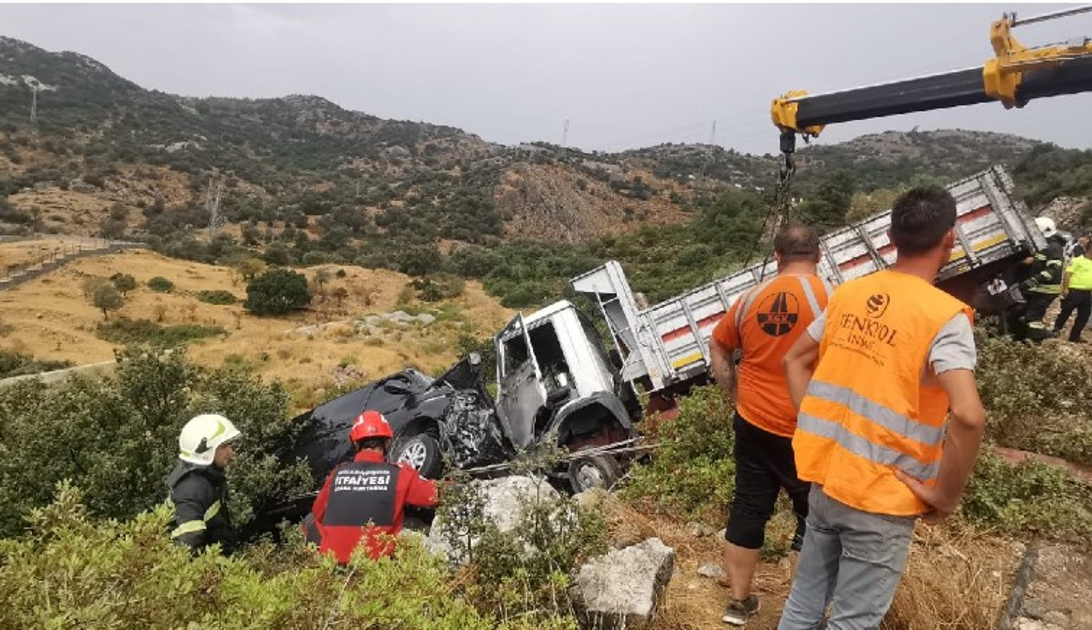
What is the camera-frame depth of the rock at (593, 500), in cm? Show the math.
Edge pixels: (576, 503), (610, 493)
True size across the line of sight ≈ 24.7 cm
Size in pixels = √((610 − 576)² + (503 − 493)²) = 35 px
Focal length ≈ 710 px
Distance = focal length × true size / size in pixels = 710 × 24.7 / 35 = 501.1 cm
